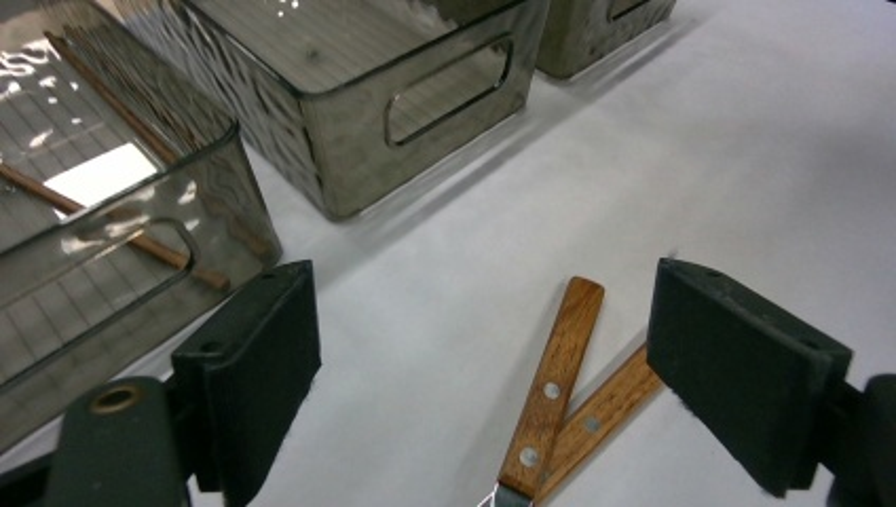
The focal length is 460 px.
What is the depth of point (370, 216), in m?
0.235
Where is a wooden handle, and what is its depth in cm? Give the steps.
Position in the image: (542, 415)
Endpoints: (533, 379), (569, 392)
Size in pixels = sqrt((569 - 533)^2 + (392 - 379)^2) = 38 px
Real size ≈ 1.4 cm
Depth = focal length * real size / size in pixels = 460 * 1.4 / 38 = 16.9 cm
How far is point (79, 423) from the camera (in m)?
0.056
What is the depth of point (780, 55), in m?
0.341
